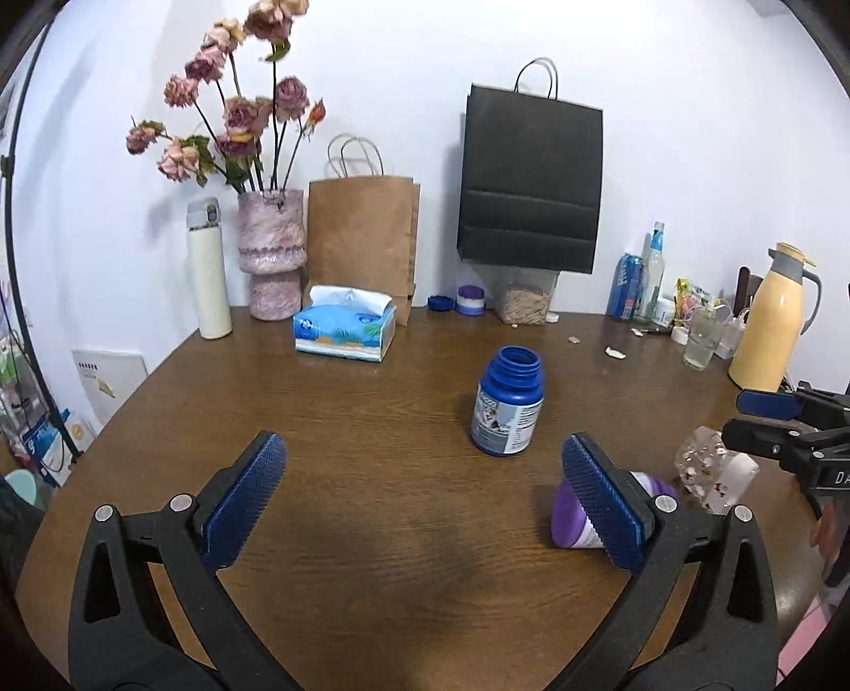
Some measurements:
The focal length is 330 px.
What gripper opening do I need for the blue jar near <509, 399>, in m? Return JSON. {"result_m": 0.061}
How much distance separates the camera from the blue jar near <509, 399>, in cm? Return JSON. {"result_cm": 27.9}
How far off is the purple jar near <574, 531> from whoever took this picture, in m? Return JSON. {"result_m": 0.179}
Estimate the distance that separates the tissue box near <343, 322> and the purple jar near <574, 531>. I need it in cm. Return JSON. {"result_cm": 37.9}
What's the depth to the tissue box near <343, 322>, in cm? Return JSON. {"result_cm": 45.1}
